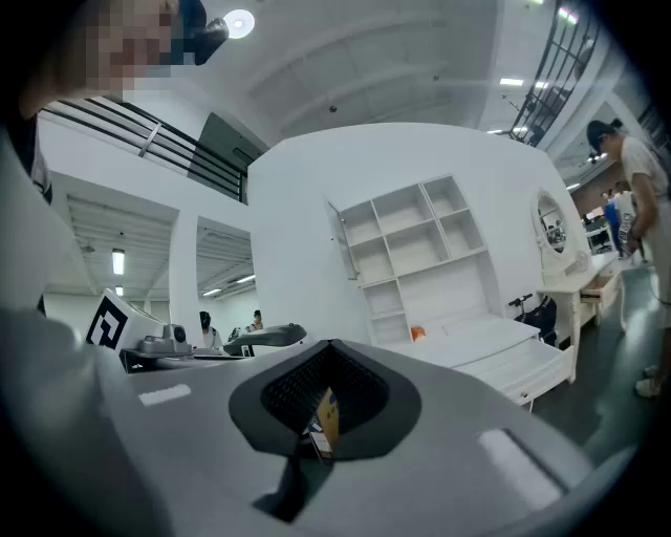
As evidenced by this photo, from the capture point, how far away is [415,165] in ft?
4.31

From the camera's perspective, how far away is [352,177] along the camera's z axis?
5.091ft

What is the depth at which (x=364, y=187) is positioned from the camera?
149.3cm

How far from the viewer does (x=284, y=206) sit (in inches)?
73.48

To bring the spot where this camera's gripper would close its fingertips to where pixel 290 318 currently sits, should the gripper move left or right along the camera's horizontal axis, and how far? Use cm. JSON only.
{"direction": "left", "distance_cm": 46.7}

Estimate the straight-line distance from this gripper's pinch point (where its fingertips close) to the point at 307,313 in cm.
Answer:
157.4

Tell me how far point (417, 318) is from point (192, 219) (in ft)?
7.84

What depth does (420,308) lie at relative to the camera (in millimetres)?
1207

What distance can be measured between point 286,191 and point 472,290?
224.4 cm

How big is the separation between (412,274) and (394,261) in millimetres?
186

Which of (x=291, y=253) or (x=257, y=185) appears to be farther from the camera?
(x=257, y=185)

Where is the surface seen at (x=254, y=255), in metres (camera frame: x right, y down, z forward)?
(-1.068, -0.142, 1.998)

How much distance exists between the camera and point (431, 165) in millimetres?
1253

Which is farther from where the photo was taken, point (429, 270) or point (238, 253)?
point (238, 253)

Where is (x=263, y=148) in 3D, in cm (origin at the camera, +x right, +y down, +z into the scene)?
(-221.9, -371.1, 411.0)

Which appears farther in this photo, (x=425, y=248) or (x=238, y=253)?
(x=238, y=253)

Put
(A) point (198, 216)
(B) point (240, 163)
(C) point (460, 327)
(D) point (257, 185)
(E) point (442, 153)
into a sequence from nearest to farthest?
1. (C) point (460, 327)
2. (E) point (442, 153)
3. (A) point (198, 216)
4. (D) point (257, 185)
5. (B) point (240, 163)

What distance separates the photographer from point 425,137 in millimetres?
1288

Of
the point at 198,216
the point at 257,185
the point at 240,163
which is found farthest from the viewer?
the point at 240,163

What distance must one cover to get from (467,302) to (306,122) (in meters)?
5.52

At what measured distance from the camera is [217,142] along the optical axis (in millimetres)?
3110

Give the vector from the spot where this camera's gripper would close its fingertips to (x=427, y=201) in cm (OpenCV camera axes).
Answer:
(70.5, -53.4, 94.1)

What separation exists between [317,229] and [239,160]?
420.6cm

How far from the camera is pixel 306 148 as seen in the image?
1.85 meters

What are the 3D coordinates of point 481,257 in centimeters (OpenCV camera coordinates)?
(112.4, -6.5, 95.5)

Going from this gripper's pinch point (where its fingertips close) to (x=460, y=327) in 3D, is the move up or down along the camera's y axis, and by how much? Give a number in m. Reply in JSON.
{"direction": "down", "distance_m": 0.409}

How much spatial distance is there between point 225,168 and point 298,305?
255.4 cm
